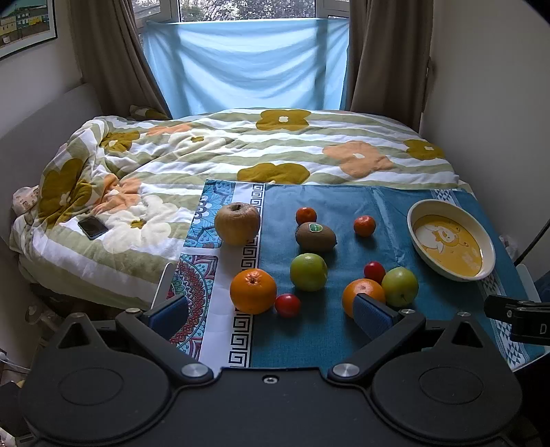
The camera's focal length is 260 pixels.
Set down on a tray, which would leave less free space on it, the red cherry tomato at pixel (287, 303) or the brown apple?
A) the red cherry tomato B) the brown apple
B

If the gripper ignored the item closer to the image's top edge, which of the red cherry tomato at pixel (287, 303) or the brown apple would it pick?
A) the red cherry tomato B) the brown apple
A

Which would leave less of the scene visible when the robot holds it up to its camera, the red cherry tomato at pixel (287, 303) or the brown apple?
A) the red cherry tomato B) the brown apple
B

